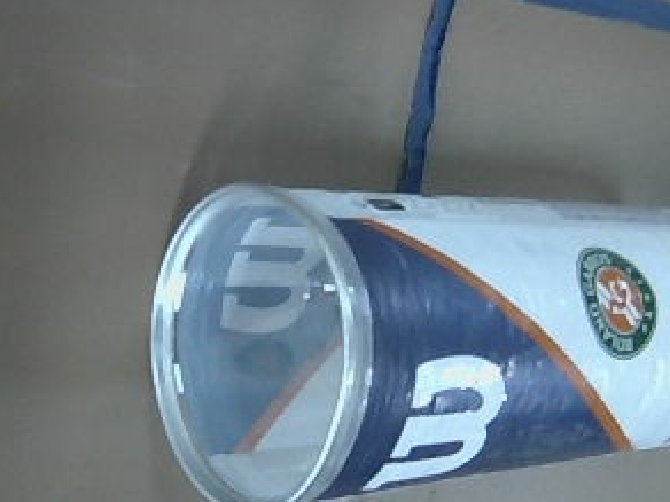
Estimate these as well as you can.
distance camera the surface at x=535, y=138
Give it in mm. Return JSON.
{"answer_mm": 351}

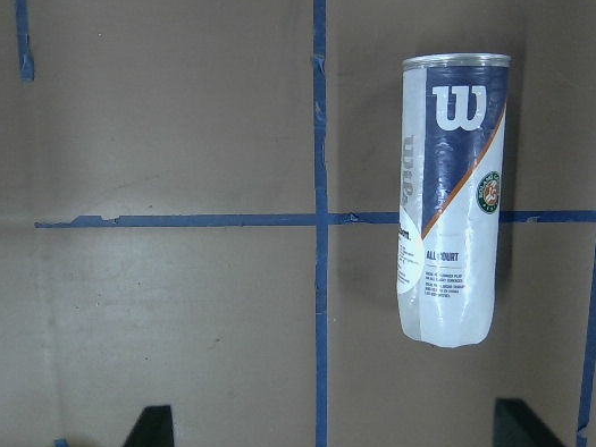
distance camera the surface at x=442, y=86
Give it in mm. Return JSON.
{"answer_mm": 359}

